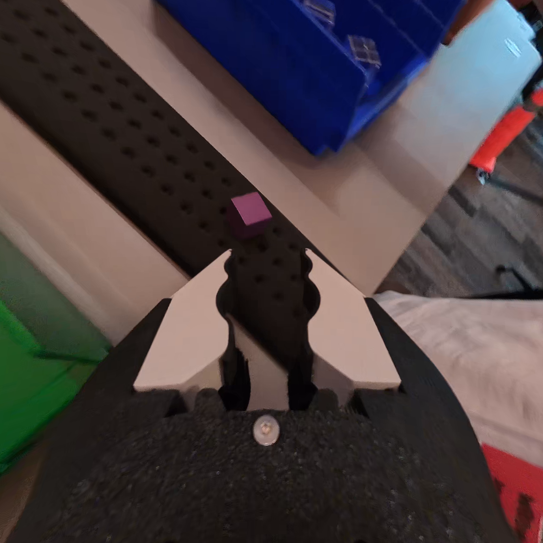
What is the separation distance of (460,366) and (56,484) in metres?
0.247

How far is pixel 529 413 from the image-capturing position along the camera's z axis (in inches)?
5.87

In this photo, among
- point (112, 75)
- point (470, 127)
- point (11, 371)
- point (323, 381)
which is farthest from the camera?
point (470, 127)

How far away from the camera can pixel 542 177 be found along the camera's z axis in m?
2.317

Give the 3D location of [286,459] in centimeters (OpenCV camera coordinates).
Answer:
(0.3, 3.7, 4.5)

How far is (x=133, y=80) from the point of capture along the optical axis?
8.25 inches

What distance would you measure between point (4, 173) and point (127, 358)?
230 millimetres

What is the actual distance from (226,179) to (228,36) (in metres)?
0.151

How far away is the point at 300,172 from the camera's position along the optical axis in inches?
10.20

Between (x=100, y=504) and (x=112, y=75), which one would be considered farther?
(x=112, y=75)

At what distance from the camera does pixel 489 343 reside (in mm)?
192

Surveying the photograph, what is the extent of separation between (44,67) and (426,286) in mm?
1925

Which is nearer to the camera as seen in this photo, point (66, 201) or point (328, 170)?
point (66, 201)

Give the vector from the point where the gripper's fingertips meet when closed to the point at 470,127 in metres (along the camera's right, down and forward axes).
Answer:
(0.319, -0.217, 0.213)

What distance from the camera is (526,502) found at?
0.406 ft

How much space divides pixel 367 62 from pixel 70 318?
0.389m

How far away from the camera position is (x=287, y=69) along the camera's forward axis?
0.211 meters

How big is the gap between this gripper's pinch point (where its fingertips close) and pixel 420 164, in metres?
0.295

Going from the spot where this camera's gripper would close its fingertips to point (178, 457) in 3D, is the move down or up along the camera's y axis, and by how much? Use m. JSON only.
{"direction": "down", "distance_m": 0.052}

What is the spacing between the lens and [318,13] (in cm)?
27.9

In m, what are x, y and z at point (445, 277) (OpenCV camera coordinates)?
(1.274, 0.047, 1.671)

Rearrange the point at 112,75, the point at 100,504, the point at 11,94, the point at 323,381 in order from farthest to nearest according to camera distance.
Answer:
the point at 112,75
the point at 11,94
the point at 323,381
the point at 100,504

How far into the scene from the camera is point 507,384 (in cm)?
16.4

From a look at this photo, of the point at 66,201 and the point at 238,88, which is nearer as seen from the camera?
the point at 66,201

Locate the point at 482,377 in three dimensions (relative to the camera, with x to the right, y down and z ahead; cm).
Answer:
(16.2, 8.1, 17.6)

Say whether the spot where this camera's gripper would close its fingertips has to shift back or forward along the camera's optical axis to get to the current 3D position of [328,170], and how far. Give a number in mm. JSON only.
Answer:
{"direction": "forward", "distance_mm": 118}

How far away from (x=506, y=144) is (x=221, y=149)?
2679 mm
